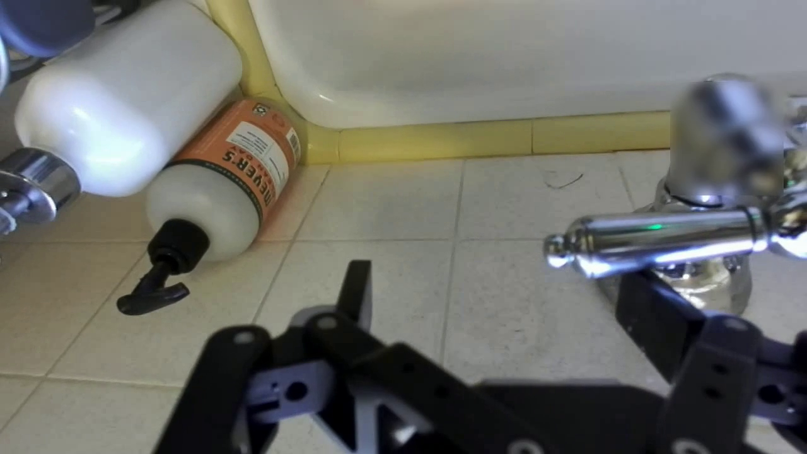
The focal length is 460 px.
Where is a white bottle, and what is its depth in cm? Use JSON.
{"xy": [121, 98], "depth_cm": 23.4}
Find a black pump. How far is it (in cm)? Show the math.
Location: (180, 241)
Edges: (144, 313), (193, 224)
Apparent size = √((193 − 144)² + (313 − 224)²) = 102 px
True size ≈ 5.8 cm
Depth = focal length × true size / apparent size = 460 × 5.8 / 102 = 26.2 cm
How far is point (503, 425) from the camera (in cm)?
7.4
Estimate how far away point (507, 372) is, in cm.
21.9
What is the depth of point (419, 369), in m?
0.090
